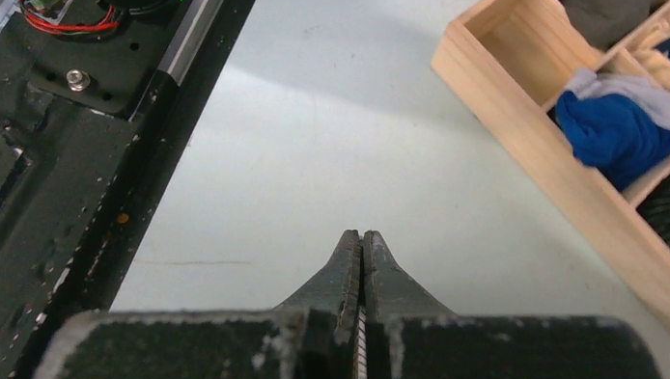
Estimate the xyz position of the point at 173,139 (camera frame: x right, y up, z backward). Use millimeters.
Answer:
(-114, 35, -301)

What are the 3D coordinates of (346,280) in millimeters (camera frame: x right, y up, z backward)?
(3, -21, -97)

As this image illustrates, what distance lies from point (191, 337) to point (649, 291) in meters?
0.31

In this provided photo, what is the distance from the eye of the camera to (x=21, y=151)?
11.20 inches

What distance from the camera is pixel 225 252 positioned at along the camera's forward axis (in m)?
0.27

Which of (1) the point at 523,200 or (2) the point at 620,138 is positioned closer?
(2) the point at 620,138

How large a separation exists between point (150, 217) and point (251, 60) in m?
0.13

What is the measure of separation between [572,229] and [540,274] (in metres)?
0.04

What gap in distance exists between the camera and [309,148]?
29.1cm

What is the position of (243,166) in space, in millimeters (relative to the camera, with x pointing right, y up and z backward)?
(-62, 16, -288)

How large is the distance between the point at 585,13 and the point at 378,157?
0.563 feet

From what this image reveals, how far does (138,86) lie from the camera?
294 mm

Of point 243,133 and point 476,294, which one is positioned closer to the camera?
point 476,294

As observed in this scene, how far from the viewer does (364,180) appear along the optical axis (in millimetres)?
286

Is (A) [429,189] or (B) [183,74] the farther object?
(B) [183,74]

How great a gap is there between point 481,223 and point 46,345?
0.29 m

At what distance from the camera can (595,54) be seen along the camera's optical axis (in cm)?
26.3

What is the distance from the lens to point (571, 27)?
26.8cm

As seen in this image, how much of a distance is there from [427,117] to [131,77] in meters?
0.21

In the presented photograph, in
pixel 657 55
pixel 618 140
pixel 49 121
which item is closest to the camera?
pixel 618 140

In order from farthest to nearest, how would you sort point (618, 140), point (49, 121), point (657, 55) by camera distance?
point (49, 121)
point (657, 55)
point (618, 140)

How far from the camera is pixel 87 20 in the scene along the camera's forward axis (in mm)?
303

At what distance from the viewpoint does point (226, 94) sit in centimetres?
30.0
